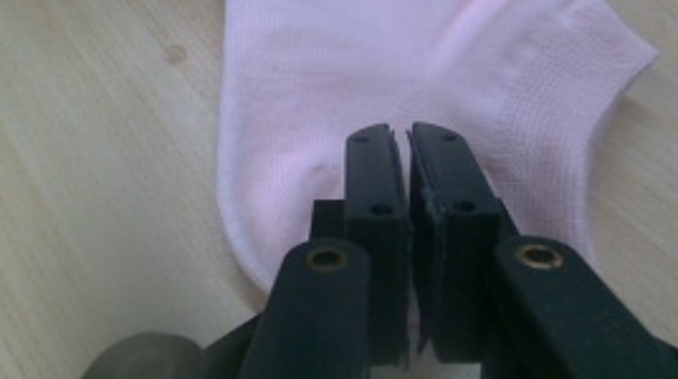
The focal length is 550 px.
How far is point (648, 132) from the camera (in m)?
0.126
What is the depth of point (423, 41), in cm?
13.3
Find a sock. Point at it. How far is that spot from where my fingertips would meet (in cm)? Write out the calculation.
Where the fingertips would meet: at (396, 180), depth ≈ 11.2 cm
Sock: at (393, 26), depth ≈ 13.6 cm
Forward = object depth − fingertip depth = 13.6 − 11.2 = 2.4 cm
Right of the fingertips ≈ 0.1 cm
Down from the fingertips ≈ -3.6 cm
Total distance = √(forward² + right² + down²) = √(2.4² + 0.1² + (-3.6)²) = 4.3 cm
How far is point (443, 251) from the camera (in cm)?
7.7
